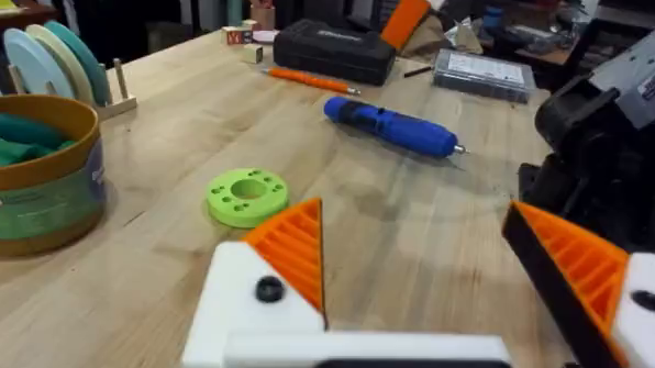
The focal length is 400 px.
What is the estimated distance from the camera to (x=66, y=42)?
49.8cm

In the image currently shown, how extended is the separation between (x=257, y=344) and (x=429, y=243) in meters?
0.348

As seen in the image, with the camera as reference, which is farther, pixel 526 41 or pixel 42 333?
pixel 526 41

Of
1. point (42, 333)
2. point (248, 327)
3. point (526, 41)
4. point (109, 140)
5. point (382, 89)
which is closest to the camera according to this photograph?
point (248, 327)

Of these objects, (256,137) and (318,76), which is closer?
(256,137)

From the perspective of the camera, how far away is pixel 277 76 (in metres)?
0.763

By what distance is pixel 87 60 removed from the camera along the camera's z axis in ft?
1.686

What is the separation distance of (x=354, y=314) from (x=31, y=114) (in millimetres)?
368

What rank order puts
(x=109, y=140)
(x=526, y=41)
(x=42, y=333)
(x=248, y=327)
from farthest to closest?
(x=526, y=41)
(x=109, y=140)
(x=42, y=333)
(x=248, y=327)

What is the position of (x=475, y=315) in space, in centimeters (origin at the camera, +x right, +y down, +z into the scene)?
(13.0, 11.6, 35.0)

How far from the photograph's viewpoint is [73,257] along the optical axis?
1.155 feet

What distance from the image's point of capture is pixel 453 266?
1.304 ft

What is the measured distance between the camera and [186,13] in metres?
2.351

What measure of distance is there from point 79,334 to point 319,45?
24.92 inches

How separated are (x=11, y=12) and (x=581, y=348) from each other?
1671 mm

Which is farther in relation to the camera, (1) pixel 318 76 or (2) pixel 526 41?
(2) pixel 526 41

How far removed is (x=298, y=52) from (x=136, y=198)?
47.5 centimetres

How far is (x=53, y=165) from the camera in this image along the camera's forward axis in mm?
311

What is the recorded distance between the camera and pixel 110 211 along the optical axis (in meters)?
0.407

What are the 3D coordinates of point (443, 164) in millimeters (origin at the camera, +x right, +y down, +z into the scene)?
(162, -27, 561)

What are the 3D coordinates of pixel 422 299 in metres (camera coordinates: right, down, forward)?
(0.085, 0.104, 0.359)

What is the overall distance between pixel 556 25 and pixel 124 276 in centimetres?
178.2

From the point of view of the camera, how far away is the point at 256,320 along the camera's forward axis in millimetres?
120
